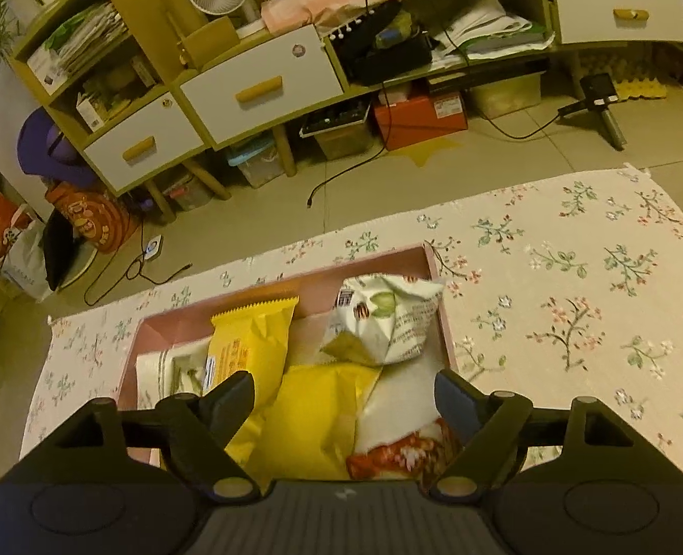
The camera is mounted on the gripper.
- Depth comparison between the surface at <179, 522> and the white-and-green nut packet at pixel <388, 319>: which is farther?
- the white-and-green nut packet at pixel <388, 319>
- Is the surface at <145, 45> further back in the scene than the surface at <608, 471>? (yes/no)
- yes
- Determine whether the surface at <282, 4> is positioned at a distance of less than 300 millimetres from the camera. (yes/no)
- no
